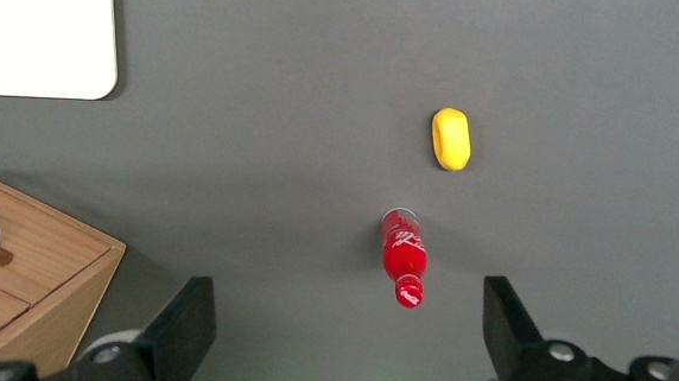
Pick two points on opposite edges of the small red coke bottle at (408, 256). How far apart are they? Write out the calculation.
Real size: about 4.9 cm
Edge pixels: (383, 263), (425, 253)
Size in the image = sqrt((425 - 383)^2 + (263 - 253)^2) = 43 px
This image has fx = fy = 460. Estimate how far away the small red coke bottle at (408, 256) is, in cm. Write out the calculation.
Depth = focal length * real size / size in the image = 460 * 4.9 / 43 = 52.4 cm
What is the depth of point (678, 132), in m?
0.63
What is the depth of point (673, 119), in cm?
62.4
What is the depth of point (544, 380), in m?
0.09
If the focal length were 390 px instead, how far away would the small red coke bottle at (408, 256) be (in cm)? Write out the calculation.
Depth = focal length * real size / size in the image = 390 * 4.9 / 43 = 44.4 cm
